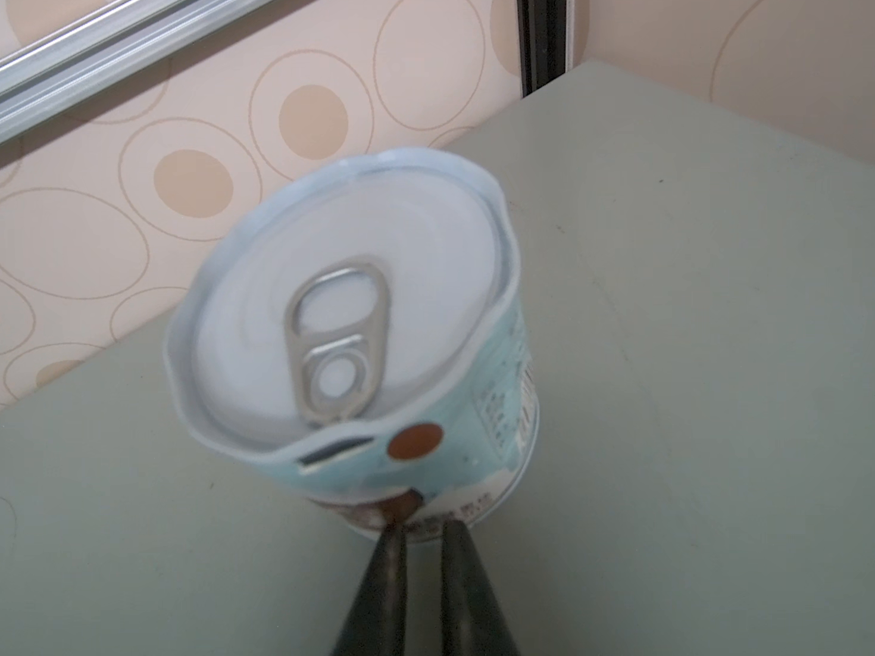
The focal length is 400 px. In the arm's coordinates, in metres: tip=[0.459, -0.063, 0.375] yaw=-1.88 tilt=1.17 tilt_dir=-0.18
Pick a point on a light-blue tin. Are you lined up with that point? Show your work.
Light-blue tin: pixel (438, 457)
Where the gripper would land if it went straight down: (419, 543)
Error right in the image ≈ 0.013 m
Error up in the image ≈ 0.005 m
Image right, in the arm's axes = (cos(yaw), sin(yaw)) = (cos(-1.88), sin(-1.88)) = (-0.304, -0.953)
Image up, in the arm's axes = (-sin(yaw), cos(yaw)) = (0.953, -0.304)
Move = error right × image right + error up × image up = 0.013 × (-0.304, -0.953) + 0.005 × (0.953, -0.304) = (0.001, -0.014) m
New position = tip + move = (0.459, -0.063) + (0.001, -0.014) = (0.460, -0.077) m
Distance to move = √(0.001² + (-0.014)²) = 0.014 m
Lined up (within 0.02 m)? 0.014 < 0.02, so yes
